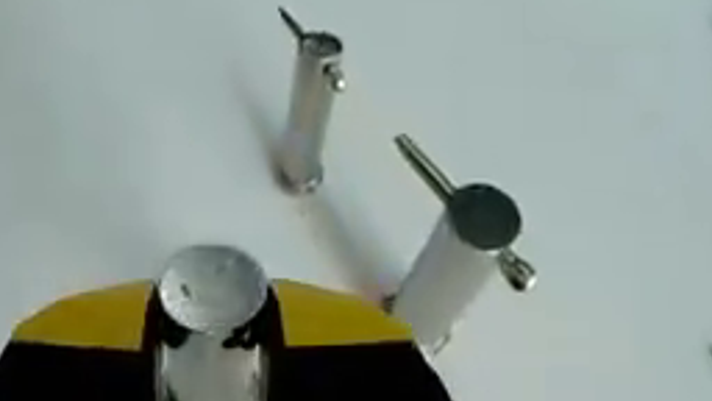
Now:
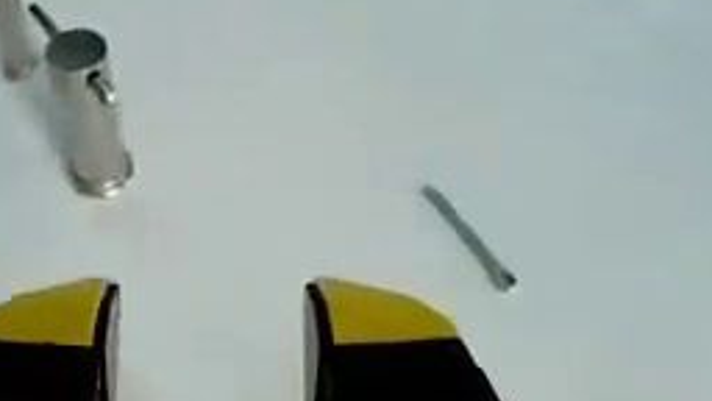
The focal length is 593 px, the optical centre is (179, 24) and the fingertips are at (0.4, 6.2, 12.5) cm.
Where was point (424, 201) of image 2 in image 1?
[710, 361]
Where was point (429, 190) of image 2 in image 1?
out of view
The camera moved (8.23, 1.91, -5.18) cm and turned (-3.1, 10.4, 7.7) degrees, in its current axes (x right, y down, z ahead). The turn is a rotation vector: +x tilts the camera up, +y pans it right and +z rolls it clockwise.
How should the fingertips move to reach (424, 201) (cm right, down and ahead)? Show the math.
Same point in image 1: (710, 361)
Lens distortion: too large to triangulate
Estimated depth ≈ 20.4 cm
Right of the camera ≈ 9.3 cm
Down from the camera ≈ 6.7 cm
Offset = (right, down, depth) − fingertips = (9.3, 6.7, 20.4) − (0.4, 6.2, 12.5) = (8.9, 0.5, 7.9) cm
Would the fingertips close on that exact spot? no
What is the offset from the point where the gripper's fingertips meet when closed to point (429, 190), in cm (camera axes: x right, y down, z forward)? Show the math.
Same point in image 1: out of view, so can't triangulate
Estimated depth ≈ 20.7 cm
Right of the camera ≈ 9.6 cm
Down from the camera ≈ 6.4 cm
Offset = (right, down, depth) − fingertips = (9.6, 6.4, 20.7) − (0.4, 6.2, 12.5) = (9.2, 0.2, 8.2) cm
Would the fingertips close on that exact spot? no
